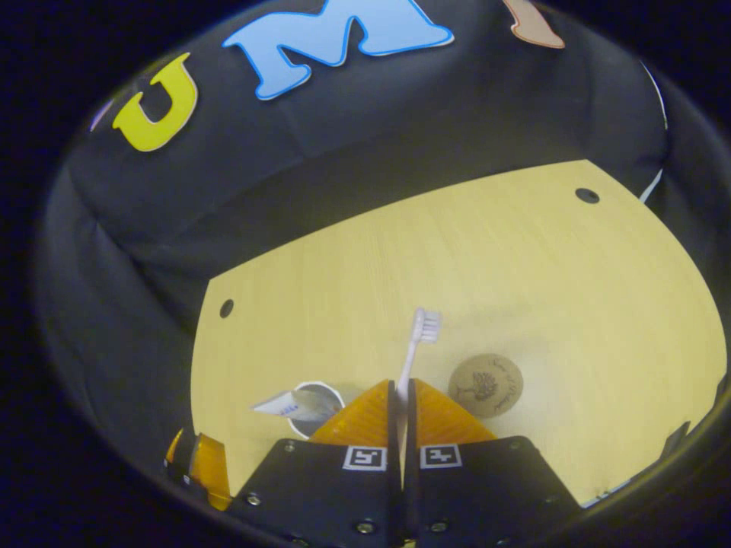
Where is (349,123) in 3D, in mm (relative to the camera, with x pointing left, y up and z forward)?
(39, 292, 347)

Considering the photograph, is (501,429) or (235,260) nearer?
(501,429)

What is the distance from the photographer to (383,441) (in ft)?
0.254

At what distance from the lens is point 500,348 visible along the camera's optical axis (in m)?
0.264

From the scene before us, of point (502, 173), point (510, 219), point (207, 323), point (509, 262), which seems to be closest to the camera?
point (509, 262)

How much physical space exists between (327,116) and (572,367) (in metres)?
0.562

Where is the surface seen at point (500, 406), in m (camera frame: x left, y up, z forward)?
(-0.156, -0.182, 0.221)

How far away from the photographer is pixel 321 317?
0.410 m

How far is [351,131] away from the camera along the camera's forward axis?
360 mm

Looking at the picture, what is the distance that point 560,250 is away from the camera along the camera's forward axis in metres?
0.296

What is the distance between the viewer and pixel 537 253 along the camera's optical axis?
0.313 m

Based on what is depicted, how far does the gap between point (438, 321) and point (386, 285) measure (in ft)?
0.847

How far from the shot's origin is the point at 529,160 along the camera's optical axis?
399mm

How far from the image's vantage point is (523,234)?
1.121 feet

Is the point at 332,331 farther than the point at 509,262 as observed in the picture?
Yes

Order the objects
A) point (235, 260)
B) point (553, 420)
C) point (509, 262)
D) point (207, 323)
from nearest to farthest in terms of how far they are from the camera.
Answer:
point (553, 420) < point (509, 262) < point (207, 323) < point (235, 260)

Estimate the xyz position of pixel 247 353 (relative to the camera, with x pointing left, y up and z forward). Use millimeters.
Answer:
(243, -177, 431)

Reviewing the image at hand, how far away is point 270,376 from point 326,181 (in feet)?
1.402

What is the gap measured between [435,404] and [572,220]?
1.419 feet

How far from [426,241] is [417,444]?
0.383m

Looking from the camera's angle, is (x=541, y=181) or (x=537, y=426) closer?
(x=537, y=426)

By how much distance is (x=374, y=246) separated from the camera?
18.18 inches

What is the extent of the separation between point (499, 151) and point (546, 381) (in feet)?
1.565
